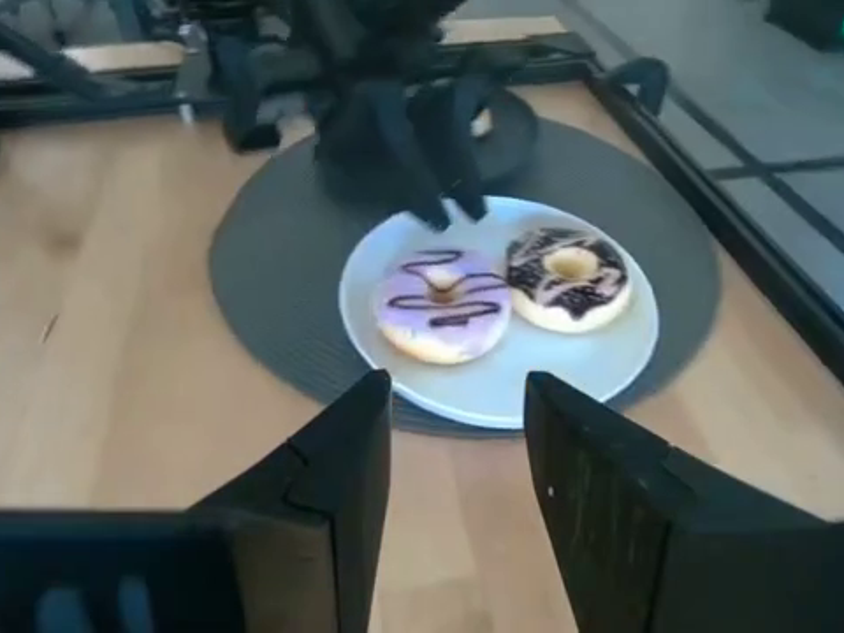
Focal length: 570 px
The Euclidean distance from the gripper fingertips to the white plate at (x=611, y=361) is 24 cm.
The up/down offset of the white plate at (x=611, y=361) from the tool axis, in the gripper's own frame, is 8 cm down.
